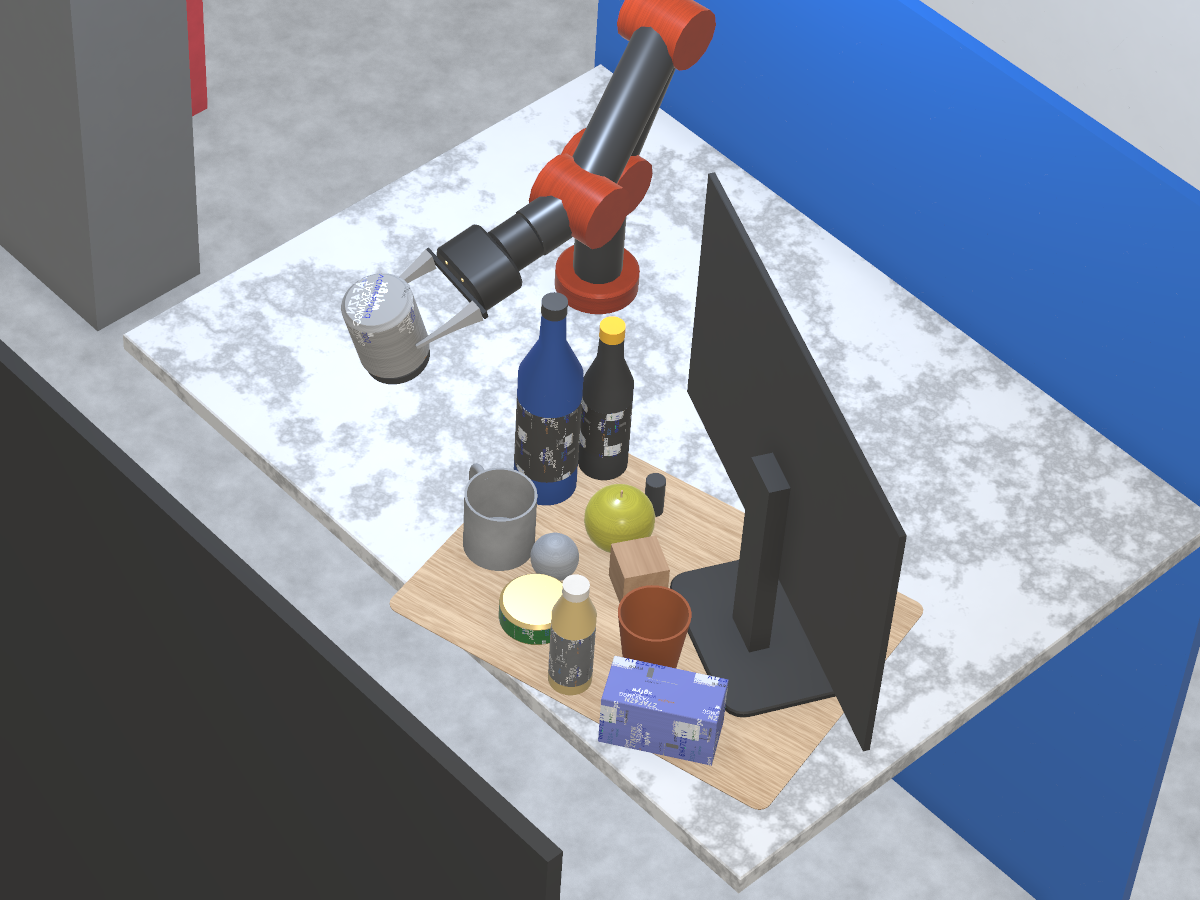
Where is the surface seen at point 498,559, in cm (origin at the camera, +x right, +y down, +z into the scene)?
(-11.8, 12.7, 391.3)

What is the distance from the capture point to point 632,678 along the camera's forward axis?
12.232 feet

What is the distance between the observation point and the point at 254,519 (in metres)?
5.173

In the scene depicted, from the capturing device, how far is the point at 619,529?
3.902 meters

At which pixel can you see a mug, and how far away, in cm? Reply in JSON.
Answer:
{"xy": [499, 518], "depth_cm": 397.9}

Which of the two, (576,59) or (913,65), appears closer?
(913,65)

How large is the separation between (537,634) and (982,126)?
0.815 m

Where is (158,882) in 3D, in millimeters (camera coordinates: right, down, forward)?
(-538, 527, 4108)

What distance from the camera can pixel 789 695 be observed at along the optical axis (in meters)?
3.808

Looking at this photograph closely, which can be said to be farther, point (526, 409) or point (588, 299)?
point (588, 299)

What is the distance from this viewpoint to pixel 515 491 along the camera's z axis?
155.21 inches

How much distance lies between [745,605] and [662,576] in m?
0.111

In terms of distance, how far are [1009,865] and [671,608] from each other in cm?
115.7

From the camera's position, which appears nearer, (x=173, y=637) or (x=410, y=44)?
(x=173, y=637)

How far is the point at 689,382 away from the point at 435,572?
1.217ft

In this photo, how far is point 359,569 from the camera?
511.4 cm

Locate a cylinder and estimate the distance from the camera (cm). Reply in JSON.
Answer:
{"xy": [656, 491], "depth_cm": 396.4}

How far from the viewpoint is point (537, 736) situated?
491.0 cm

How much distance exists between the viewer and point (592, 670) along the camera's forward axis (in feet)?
12.482
